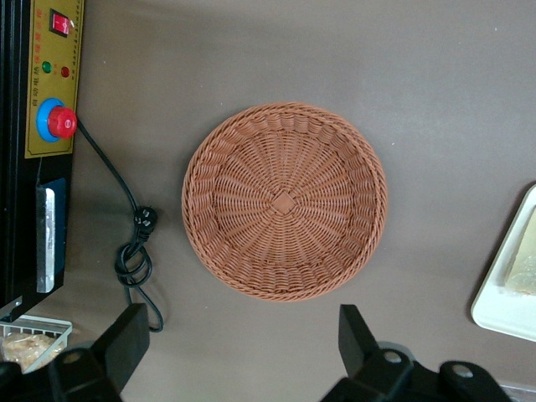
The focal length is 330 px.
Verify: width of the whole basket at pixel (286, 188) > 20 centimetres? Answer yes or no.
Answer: yes
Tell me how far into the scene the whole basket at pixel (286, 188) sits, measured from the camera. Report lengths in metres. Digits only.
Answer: 0.500
